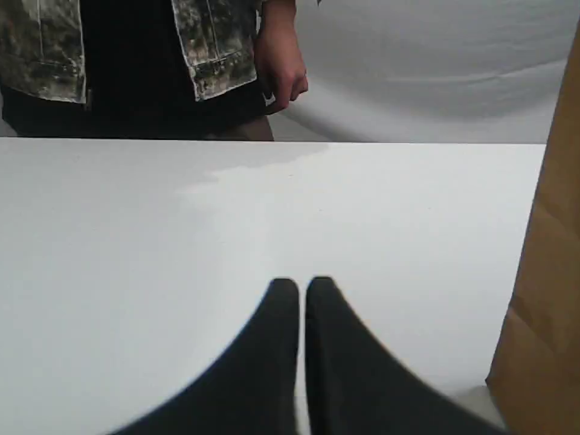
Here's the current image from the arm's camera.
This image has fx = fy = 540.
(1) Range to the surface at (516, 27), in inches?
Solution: 42.5 in
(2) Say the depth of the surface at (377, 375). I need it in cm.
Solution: 7.8 cm
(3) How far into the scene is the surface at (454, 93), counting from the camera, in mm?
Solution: 1176 mm
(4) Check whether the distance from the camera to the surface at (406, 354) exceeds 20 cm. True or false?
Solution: true
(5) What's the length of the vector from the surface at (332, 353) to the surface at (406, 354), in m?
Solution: 0.291 m
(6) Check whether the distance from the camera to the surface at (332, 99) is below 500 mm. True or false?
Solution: false
